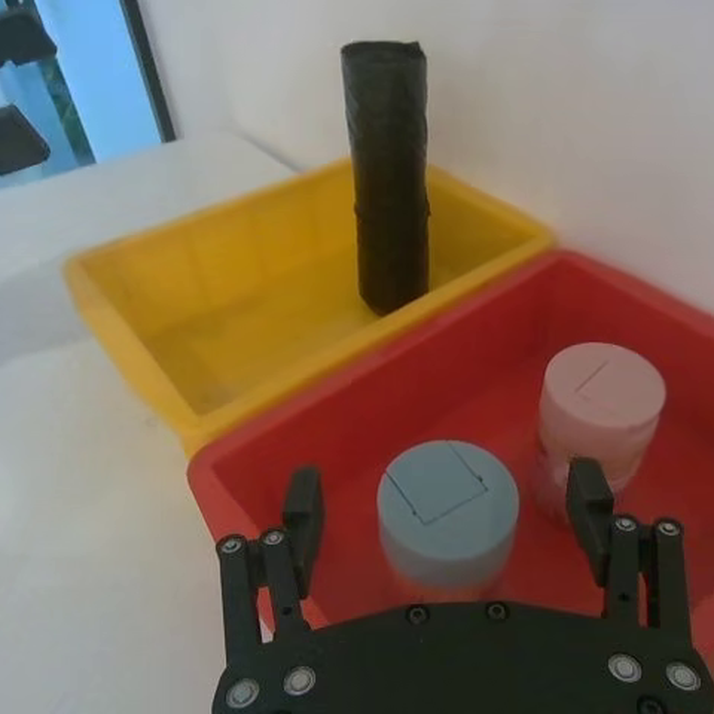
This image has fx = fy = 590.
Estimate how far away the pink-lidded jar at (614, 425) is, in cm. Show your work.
Physical span ≈ 4.7 cm
Endpoints: (539, 425), (656, 425)
Span in the image = 656 - 539 = 117 px
Depth = focal length × physical span / span in the image = 590 × 4.7 / 117 = 23.7 cm
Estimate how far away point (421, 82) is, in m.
0.29
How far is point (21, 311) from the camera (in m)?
0.40
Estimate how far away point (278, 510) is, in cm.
27.2
